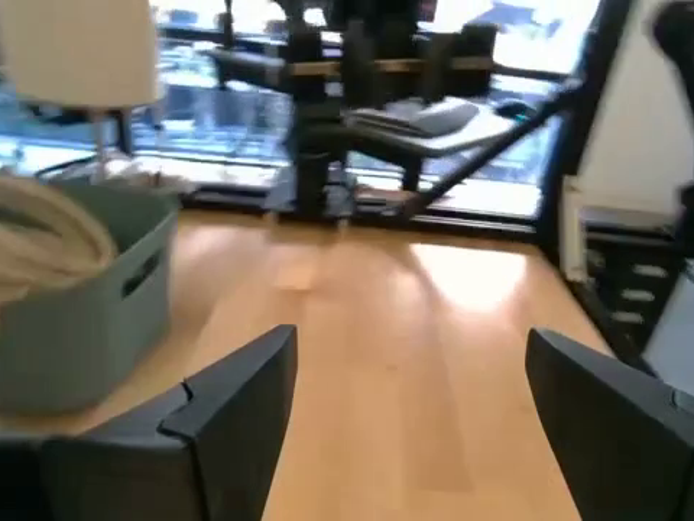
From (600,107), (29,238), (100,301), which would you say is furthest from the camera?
(600,107)

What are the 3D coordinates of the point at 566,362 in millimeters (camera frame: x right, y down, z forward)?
(41, 19, 86)

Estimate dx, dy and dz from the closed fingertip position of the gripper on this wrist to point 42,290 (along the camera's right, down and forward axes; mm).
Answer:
(-205, -2, 190)

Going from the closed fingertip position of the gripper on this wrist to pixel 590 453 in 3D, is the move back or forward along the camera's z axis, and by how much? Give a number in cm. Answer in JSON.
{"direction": "back", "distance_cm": 3.1}

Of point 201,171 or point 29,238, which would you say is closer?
point 29,238

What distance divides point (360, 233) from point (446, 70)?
32.8 cm

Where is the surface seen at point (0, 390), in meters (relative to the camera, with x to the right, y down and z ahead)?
(-0.234, 0.088, 0.323)

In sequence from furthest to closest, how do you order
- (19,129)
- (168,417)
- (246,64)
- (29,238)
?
(19,129) → (246,64) → (29,238) → (168,417)

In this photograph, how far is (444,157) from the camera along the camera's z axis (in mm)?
901

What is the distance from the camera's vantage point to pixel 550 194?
674mm

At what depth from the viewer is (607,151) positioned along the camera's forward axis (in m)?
3.232

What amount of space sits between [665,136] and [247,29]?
3088 millimetres

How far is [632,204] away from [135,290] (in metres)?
3.814

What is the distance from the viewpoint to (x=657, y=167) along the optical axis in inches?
127.12

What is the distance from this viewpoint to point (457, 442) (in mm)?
373

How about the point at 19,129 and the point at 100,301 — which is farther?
the point at 19,129

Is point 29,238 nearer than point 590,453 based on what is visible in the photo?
No

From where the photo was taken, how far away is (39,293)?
29.4 cm

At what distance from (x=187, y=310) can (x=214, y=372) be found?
43.9 centimetres

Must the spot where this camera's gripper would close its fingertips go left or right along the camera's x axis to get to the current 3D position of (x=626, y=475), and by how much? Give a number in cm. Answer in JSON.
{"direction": "right", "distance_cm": 2.8}

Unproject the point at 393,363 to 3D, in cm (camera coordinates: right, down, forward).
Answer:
(4.6, 10.0, 45.2)

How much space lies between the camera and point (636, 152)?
10.515 feet

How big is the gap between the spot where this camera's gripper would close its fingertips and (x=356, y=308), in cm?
41.8

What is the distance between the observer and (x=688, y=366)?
1.841 meters

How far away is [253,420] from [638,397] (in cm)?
6.1

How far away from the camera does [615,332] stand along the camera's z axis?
530mm

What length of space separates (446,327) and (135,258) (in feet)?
1.047
